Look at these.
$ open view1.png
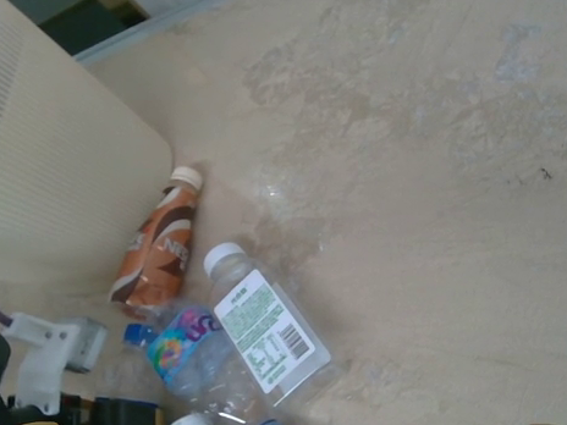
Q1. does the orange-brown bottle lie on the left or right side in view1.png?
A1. Left

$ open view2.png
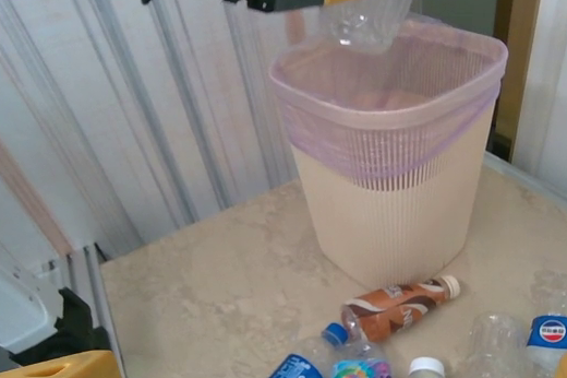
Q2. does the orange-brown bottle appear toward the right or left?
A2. Right

